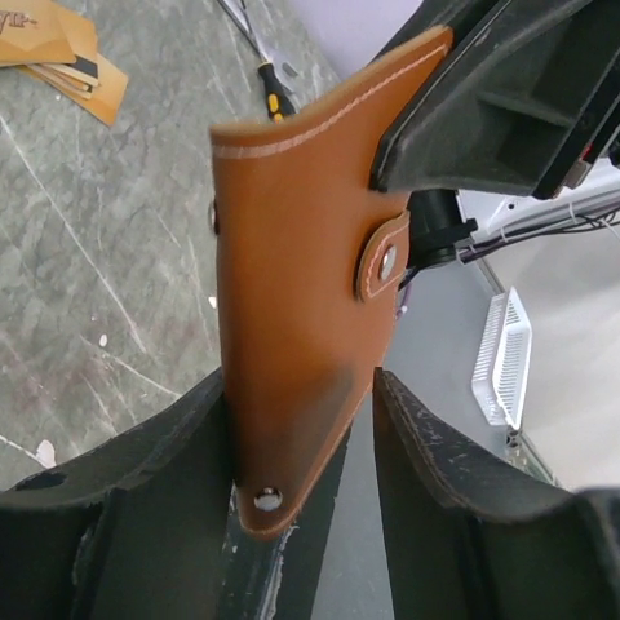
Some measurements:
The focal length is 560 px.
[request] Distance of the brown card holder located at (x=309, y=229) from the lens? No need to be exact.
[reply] about 11 centimetres
